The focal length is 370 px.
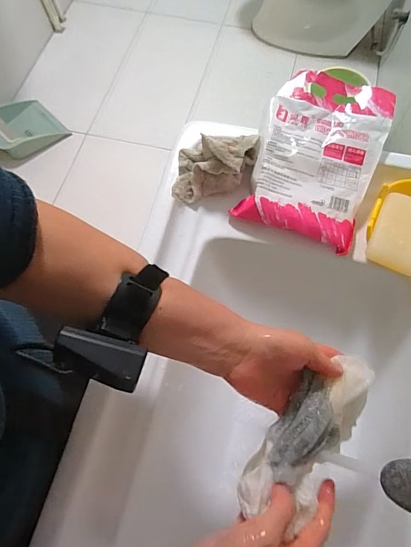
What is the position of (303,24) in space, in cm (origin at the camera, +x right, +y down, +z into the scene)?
(45.7, -116.4, 167.0)

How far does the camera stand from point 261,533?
297mm

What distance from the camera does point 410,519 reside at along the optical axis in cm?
40.5

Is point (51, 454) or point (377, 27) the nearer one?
point (51, 454)

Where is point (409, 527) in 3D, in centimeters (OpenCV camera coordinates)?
(22.3, 27.7, 39.7)

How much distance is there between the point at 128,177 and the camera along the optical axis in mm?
1803

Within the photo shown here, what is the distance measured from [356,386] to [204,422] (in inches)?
8.91

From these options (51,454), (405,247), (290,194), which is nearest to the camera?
(51,454)

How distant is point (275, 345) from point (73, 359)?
0.564 feet

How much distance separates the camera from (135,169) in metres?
1.80

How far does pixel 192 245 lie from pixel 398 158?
1.042 feet

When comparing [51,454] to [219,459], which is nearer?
[51,454]

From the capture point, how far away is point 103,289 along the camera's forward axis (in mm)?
317

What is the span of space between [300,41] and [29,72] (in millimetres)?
1374

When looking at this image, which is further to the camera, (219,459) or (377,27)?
(377,27)

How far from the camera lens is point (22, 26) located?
1.83 meters

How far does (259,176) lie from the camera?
0.49 meters

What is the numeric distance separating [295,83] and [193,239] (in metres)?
0.27

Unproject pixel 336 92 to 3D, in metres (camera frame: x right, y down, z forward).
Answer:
(0.188, -0.258, 0.511)

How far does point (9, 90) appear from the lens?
1.95 meters

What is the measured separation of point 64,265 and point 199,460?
1.093ft

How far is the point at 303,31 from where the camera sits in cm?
169.5

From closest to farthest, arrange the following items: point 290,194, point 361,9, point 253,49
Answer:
point 290,194, point 361,9, point 253,49
